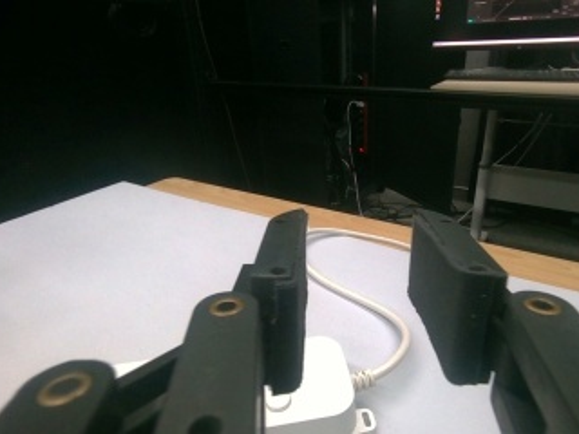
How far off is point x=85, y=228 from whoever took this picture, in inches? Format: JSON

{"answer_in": 21.6}

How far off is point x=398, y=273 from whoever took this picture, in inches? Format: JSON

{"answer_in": 16.1}

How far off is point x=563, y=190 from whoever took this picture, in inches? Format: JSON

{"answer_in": 58.0}

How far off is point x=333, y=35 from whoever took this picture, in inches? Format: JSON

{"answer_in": 76.6}

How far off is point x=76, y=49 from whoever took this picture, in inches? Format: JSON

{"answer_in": 44.0}

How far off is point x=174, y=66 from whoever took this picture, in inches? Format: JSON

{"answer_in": 56.8}

